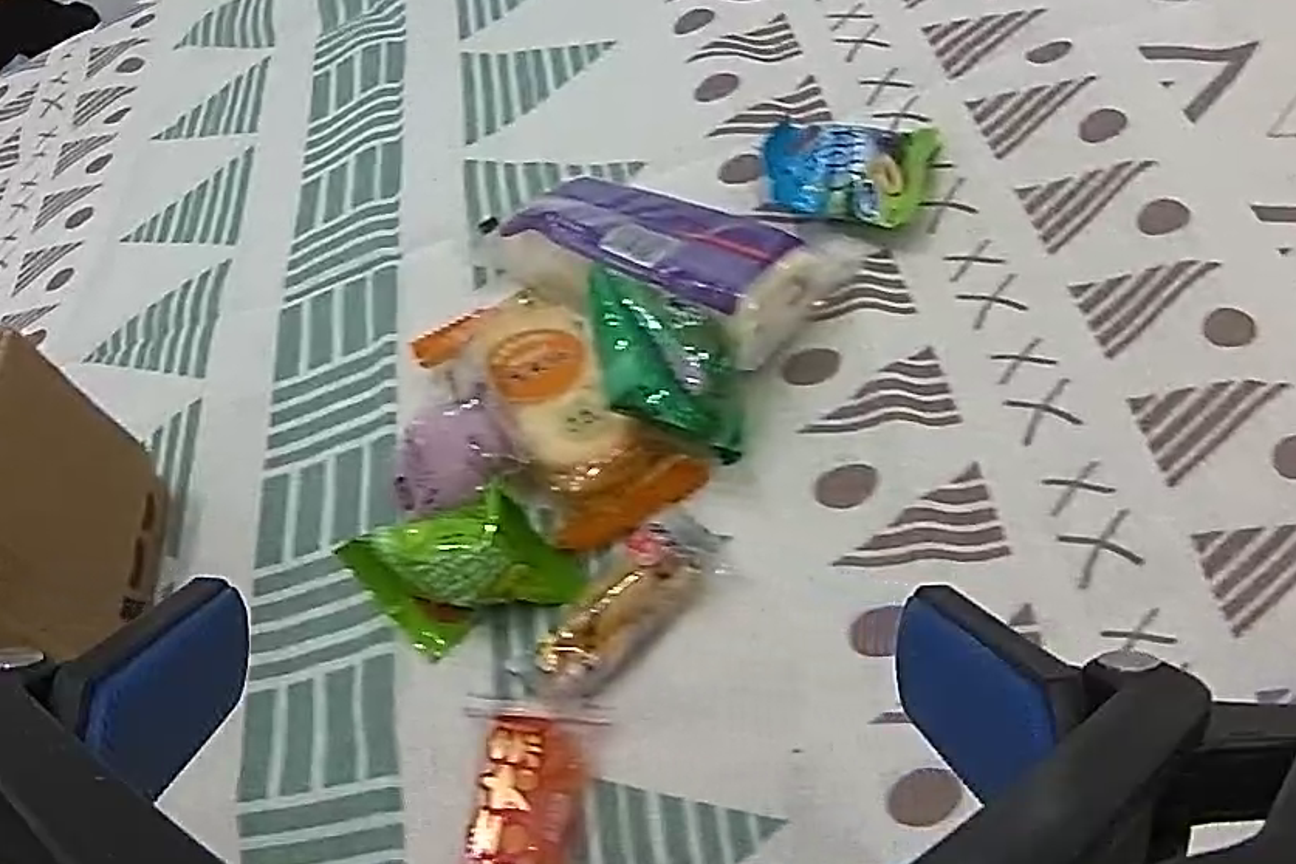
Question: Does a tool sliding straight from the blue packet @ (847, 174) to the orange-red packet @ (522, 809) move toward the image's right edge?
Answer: no

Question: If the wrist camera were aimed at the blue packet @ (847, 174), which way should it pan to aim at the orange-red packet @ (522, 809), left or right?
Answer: left

